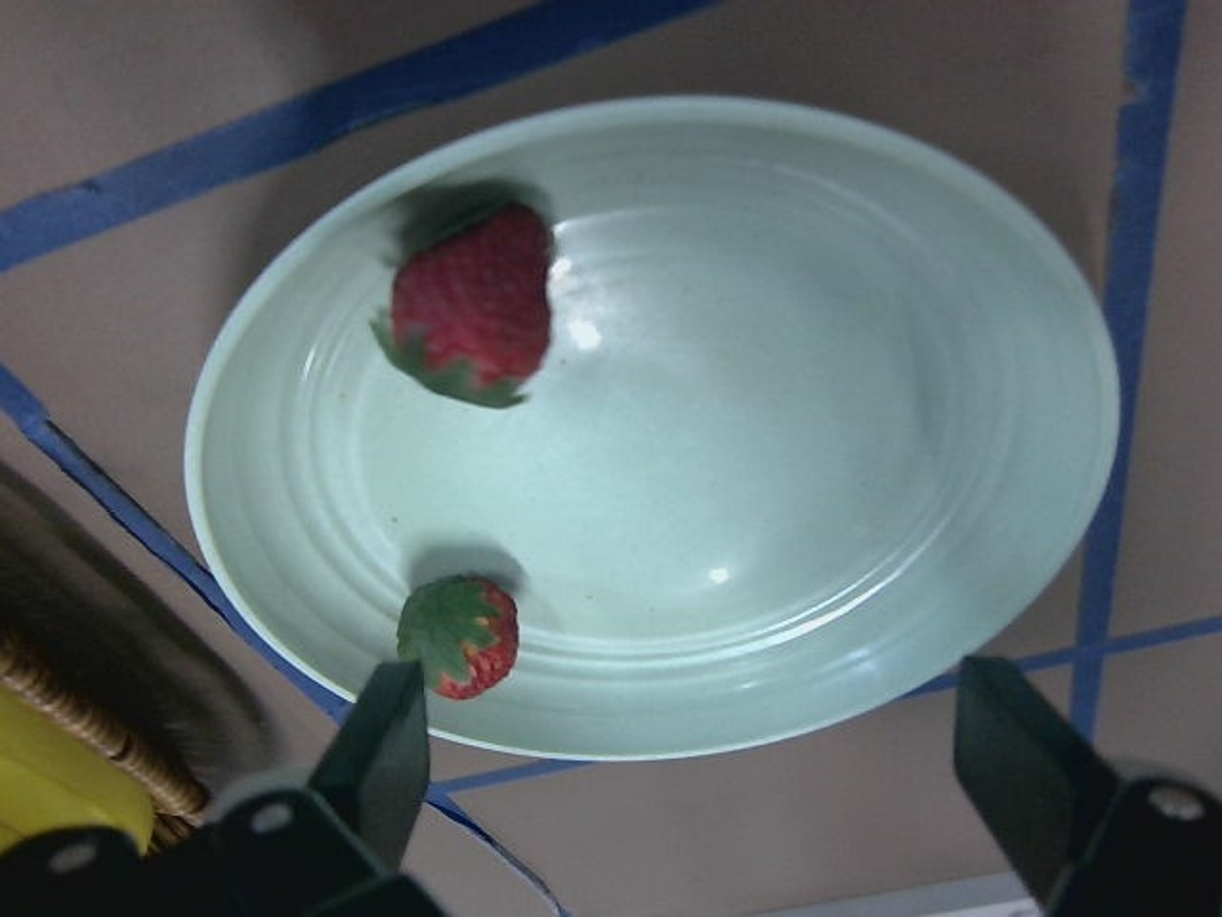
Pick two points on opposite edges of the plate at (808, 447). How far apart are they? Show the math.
True span ≈ 18.3 cm
Opposite edges: (188, 428), (1116, 428)
Span in pixels = 1116 − 188 = 928 px
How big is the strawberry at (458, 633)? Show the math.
True span ≈ 3.0 cm
Opposite edges: (458, 575), (458, 698)
Span in pixels = 698 − 575 = 123 px
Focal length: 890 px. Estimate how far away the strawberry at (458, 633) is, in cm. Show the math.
Distance = focal length × true span ÷ span in pixels = 890 × 3.0 ÷ 123 = 21.7 cm
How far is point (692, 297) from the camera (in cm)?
17.6
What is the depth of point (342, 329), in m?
0.170
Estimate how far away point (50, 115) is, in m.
0.151
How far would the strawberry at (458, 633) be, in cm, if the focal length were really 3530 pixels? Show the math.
Distance = focal length × true span ÷ span in pixels = 3530 × 3.0 ÷ 123 = 86.1 cm
